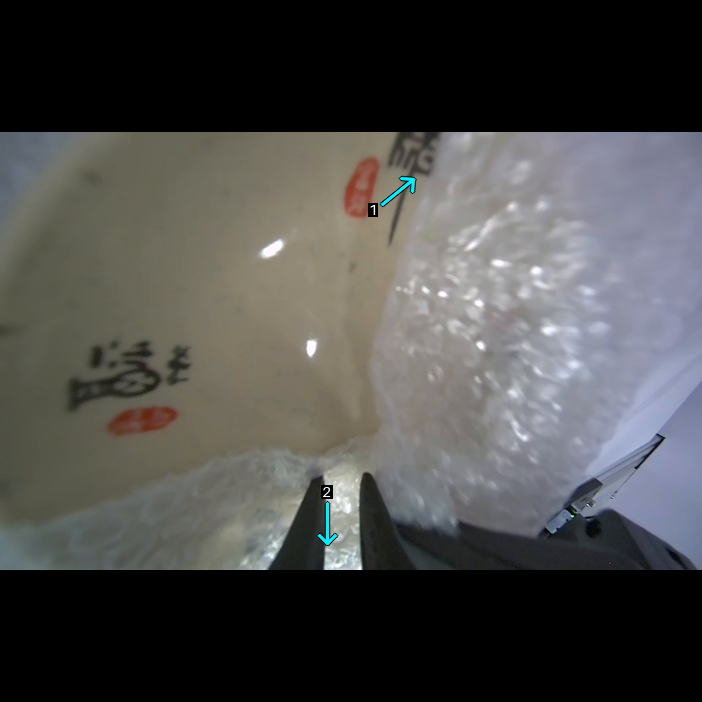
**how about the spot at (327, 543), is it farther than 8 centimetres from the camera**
yes

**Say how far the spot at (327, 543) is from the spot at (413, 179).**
approximately 13.1 centimetres

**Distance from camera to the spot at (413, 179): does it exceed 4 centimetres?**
yes

